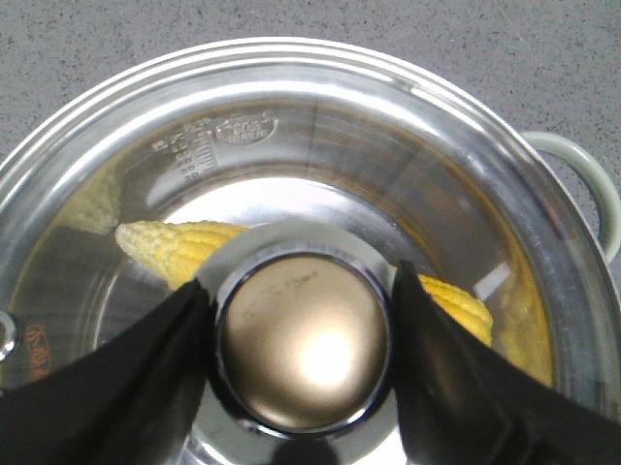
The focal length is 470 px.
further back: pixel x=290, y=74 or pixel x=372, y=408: pixel x=290, y=74
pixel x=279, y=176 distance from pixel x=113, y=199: 3 inches
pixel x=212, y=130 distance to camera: 8 inches
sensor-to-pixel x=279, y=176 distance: 10 inches
